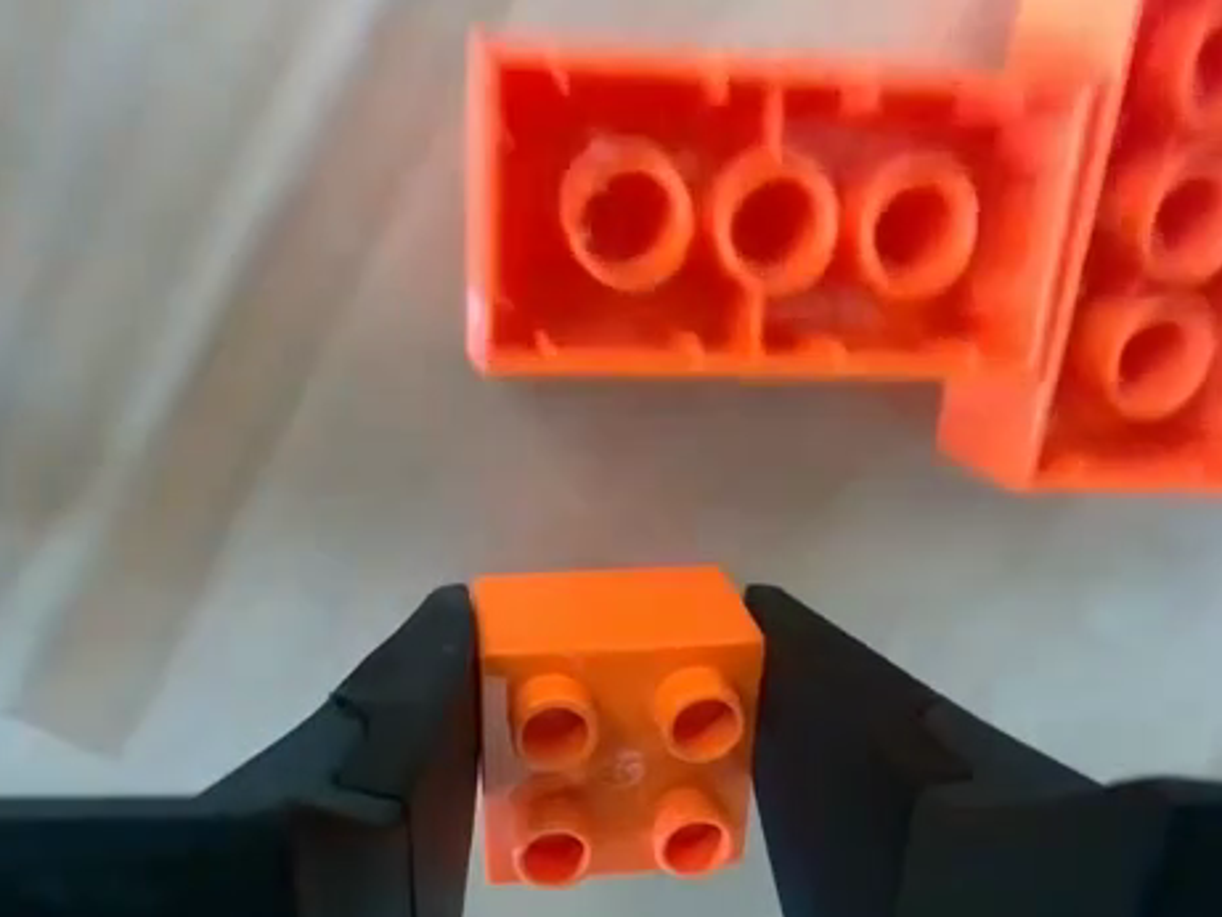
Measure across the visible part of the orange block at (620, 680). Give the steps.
Actual span ≈ 3.5 cm
Edge pixels: (615, 573), (629, 869)
Span in the image = sqrt((629 - 615)^2 + (869 - 573)^2) = 296 px
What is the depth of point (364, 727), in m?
0.069
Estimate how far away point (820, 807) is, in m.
0.075
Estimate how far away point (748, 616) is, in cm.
9.7
